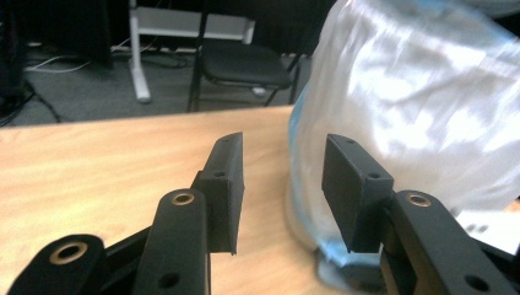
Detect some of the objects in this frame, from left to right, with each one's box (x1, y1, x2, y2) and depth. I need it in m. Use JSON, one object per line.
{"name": "white metal desk leg", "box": [129, 5, 151, 103], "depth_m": 1.493}
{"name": "black chair", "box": [188, 0, 303, 112], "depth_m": 1.079}
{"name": "white metal desk leg", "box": [242, 18, 255, 44], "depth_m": 1.881}
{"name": "white plastic bag", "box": [288, 0, 520, 266], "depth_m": 0.158}

